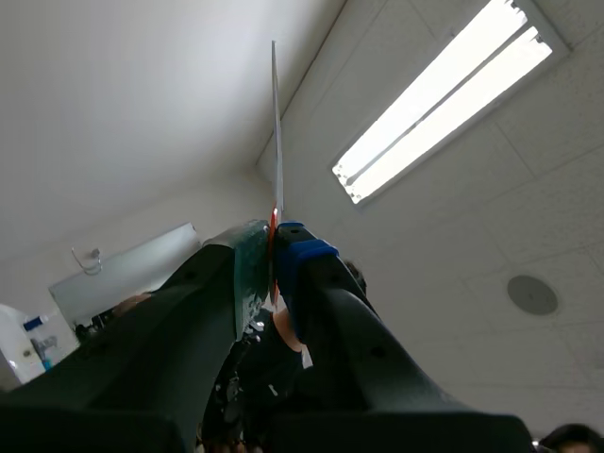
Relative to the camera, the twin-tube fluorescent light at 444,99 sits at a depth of 140 cm.
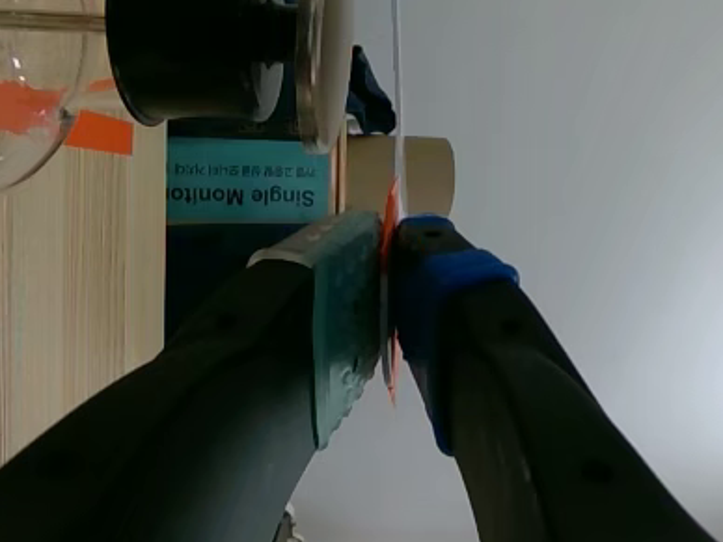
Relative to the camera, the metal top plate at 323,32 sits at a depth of 13 cm.
